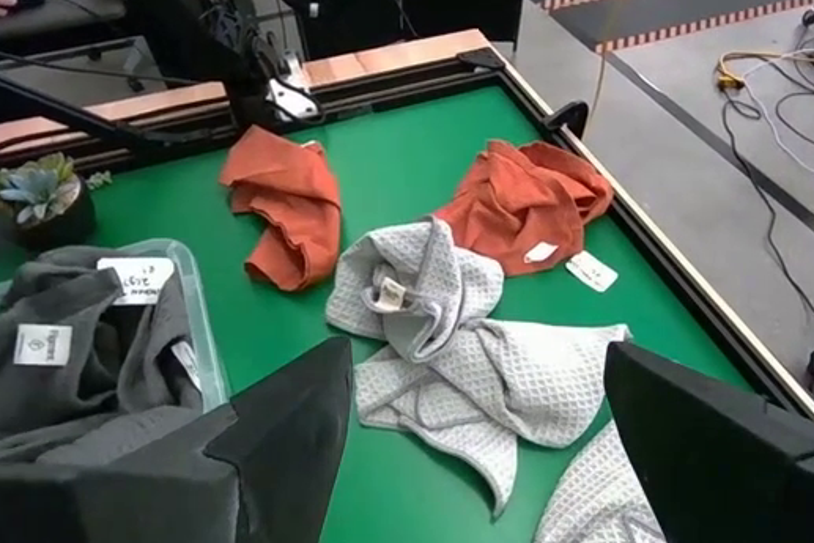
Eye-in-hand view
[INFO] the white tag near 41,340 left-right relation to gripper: left
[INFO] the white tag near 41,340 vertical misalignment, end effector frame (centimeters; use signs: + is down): 10.0
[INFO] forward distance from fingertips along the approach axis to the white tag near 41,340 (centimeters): 19.4
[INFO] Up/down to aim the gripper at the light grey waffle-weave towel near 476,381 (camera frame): down
